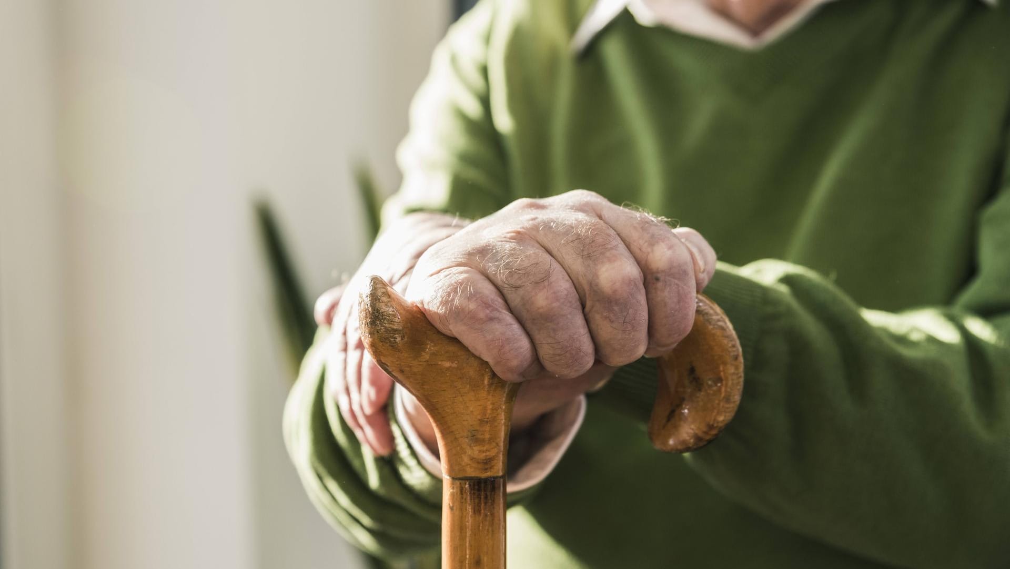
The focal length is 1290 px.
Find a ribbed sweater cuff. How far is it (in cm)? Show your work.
Location: (744, 323)
Endpoints: (612, 406), (761, 284)
Size in the image = sqrt((761 - 612)^2 + (406 - 284)^2) = 193 px
Physical size: about 7.2 cm
Depth = focal length * physical size / size in the image = 1290 * 7.2 / 193 = 48.1 cm
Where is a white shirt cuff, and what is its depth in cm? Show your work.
Location: (526, 448)
Endpoints: (407, 440), (571, 444)
Size in the image = sqrt((571 - 407)^2 + (444 - 440)^2) = 164 px
Physical size: about 6.4 cm
Depth = focal length * physical size / size in the image = 1290 * 6.4 / 164 = 50.3 cm
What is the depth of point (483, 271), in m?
0.379
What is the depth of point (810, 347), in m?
0.489
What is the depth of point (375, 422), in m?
0.497
